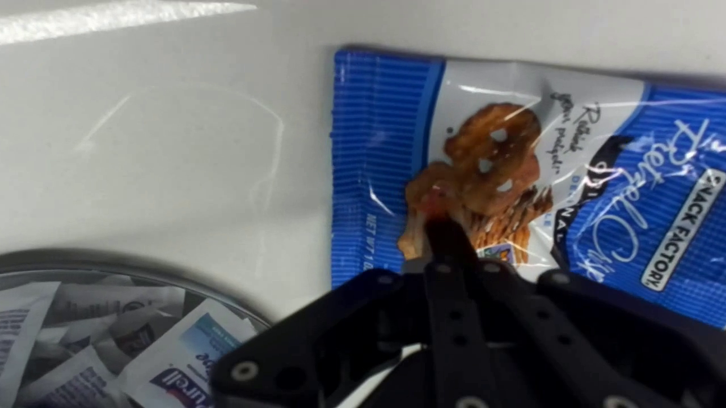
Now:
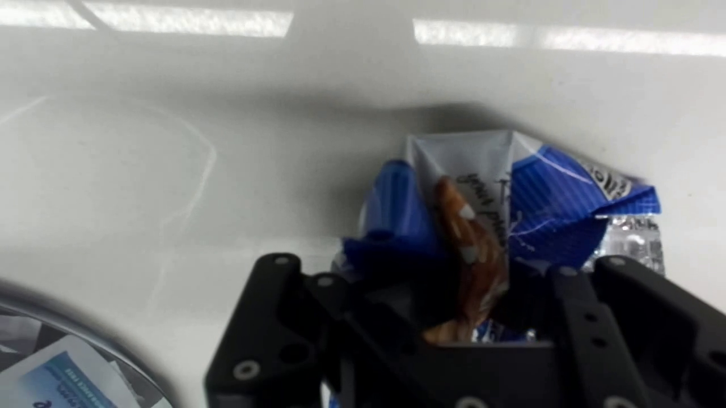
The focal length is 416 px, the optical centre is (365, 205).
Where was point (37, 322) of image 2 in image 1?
[182, 289]
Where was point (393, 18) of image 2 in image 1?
out of view
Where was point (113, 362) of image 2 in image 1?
[246, 319]
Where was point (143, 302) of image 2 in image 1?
[262, 265]
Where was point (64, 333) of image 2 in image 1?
[203, 297]
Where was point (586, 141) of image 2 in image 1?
[688, 51]
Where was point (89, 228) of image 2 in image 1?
[211, 204]
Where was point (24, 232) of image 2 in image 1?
[159, 215]
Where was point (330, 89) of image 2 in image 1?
[416, 40]
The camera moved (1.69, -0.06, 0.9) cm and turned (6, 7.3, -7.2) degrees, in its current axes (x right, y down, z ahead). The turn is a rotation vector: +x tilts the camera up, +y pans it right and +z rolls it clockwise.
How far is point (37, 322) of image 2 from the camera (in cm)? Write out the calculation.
In image 1: (182, 289)
Lens distortion: small
Without the rotation = (182, 289) rotated by (-6, -7.3, 7.2) degrees = (96, 313)
Shift in x = 96 - 37 = 59 px
Pixels from centre = 96 - 365 = -269 px
Depth = (focal length · move right - pixels from centre · move ahead) / shift = (416 · 1.69 - (-269) · 0.9) / 59 = (703.04 - (-242.1)) / 59 = 945.14 / 59 = 16.0 cm
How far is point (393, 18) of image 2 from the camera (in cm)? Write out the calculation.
In image 1: out of view, so can't triangulate
Depth ≈ 13.1 cm
